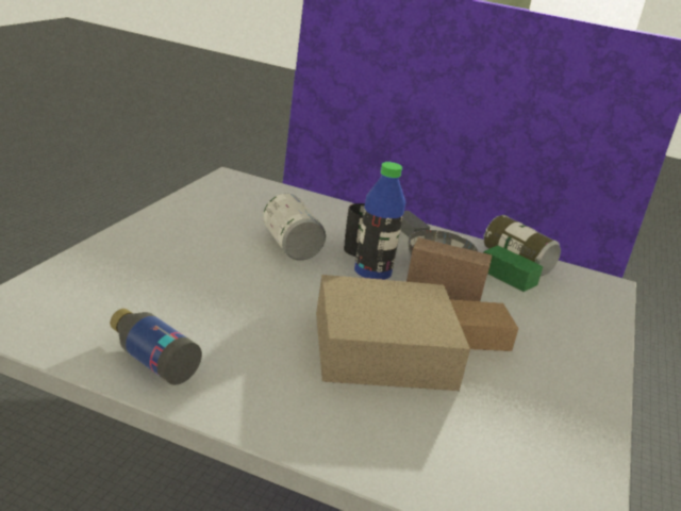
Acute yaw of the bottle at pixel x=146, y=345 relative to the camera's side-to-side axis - 40°
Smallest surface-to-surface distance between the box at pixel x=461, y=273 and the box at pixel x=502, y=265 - 10 centimeters
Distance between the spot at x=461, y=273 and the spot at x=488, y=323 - 10 centimeters
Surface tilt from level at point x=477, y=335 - 90°
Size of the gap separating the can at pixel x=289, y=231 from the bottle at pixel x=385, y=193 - 5 centimeters
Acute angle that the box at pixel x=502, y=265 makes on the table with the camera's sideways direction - 45°
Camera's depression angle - 26°
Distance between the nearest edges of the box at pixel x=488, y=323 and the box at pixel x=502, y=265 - 13 centimeters
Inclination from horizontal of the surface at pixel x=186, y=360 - 90°
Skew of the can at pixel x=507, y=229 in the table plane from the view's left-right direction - 51°
